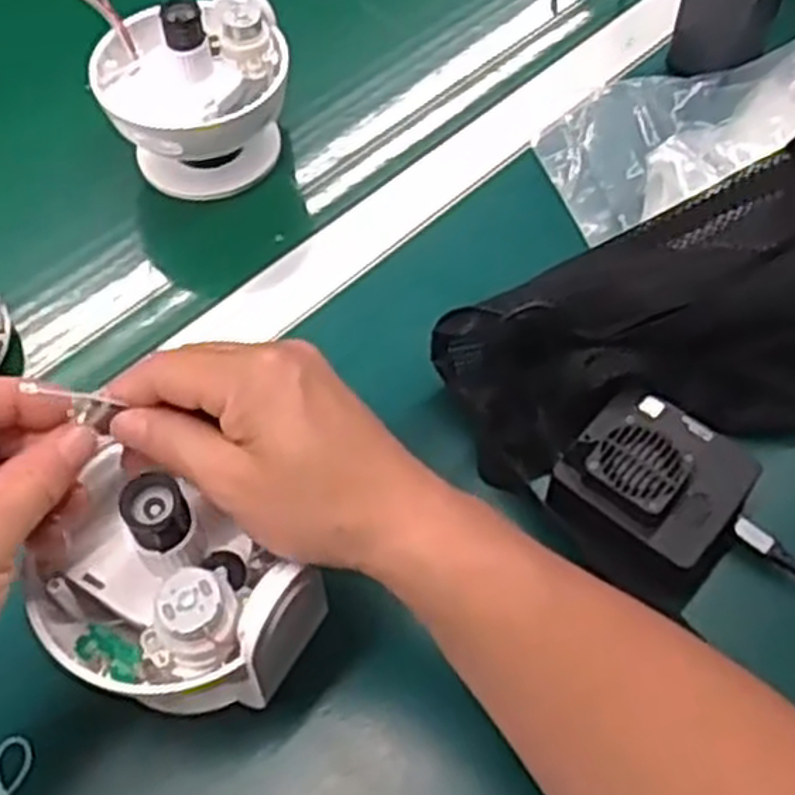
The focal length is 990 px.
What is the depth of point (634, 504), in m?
0.453
